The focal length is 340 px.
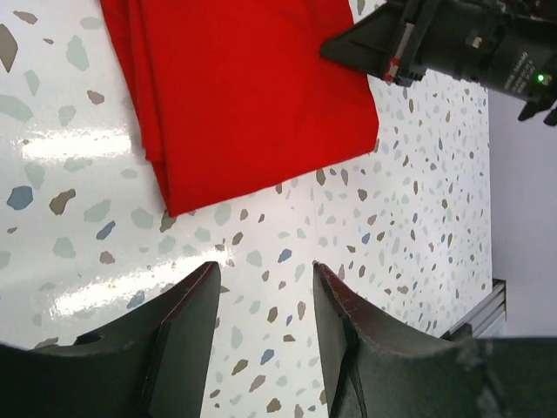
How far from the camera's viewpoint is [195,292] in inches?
4.10

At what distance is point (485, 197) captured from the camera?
0.680 metres

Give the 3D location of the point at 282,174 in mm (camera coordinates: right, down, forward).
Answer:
(-2, -36, 328)

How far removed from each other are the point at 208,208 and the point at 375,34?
22.4 cm

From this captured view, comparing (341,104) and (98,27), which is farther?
(341,104)

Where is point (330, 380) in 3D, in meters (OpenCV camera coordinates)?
(0.013, 0.048, 0.096)

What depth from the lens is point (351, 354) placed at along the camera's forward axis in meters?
0.069

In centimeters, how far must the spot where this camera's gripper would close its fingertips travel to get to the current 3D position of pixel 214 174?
15.1

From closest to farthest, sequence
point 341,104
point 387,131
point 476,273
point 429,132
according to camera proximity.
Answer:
point 341,104
point 387,131
point 429,132
point 476,273

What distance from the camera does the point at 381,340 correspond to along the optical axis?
0.068 m

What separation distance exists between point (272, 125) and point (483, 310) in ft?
2.081

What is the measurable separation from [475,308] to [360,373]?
2.394 feet

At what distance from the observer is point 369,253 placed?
44.2 cm

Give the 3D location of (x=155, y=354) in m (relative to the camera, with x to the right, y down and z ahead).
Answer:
(-0.027, 0.030, 0.070)

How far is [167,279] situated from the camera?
10.72 inches

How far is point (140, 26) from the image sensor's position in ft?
0.787

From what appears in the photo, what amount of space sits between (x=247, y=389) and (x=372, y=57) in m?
0.342

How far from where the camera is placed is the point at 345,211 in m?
0.408

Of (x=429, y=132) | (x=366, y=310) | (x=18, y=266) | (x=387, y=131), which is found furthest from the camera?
(x=429, y=132)

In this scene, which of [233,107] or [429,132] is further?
[429,132]

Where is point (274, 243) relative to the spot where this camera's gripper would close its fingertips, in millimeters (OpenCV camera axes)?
(-1, 7, 192)

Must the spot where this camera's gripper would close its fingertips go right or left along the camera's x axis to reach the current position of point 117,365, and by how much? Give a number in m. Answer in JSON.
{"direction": "left", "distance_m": 0.018}

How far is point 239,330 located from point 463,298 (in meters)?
0.498

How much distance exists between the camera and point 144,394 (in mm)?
65

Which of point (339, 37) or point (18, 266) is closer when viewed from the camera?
point (18, 266)

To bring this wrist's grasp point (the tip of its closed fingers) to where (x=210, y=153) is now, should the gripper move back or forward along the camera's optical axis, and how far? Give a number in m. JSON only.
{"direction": "forward", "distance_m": 0.127}

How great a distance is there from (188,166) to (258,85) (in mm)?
100
